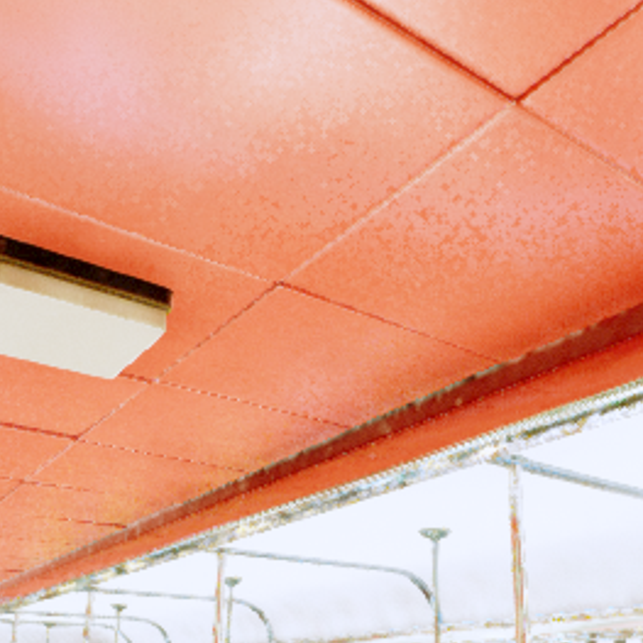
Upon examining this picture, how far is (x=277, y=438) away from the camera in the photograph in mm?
2608

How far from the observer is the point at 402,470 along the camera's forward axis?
2.19 m

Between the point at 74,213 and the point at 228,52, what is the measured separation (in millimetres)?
511

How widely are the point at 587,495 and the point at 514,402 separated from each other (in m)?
1.12

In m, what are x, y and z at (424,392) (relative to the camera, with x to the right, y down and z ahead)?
(0.30, 0.21, 2.20)

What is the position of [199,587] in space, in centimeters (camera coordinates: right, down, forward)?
(-84, 188, 532)

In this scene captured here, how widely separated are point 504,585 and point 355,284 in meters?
2.94

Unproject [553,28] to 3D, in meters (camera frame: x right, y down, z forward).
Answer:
(0.30, -0.37, 1.05)

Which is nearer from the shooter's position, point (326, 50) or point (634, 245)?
point (326, 50)

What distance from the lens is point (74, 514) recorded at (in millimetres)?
3750

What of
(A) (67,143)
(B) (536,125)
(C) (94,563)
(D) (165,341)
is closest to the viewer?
(B) (536,125)

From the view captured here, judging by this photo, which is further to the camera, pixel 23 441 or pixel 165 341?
pixel 23 441

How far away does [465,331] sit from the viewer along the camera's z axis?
1.84 metres

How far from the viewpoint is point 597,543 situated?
345 cm

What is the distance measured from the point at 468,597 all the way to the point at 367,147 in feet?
11.8

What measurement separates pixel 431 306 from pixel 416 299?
0.05 m

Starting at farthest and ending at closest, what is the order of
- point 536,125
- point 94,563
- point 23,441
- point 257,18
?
point 94,563, point 23,441, point 536,125, point 257,18

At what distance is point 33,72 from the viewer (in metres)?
1.17

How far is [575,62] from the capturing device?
110 centimetres

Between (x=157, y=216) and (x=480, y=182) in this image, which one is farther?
(x=157, y=216)

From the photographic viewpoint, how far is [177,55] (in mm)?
1130

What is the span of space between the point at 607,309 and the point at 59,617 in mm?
7166

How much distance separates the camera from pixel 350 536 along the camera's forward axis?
356 cm
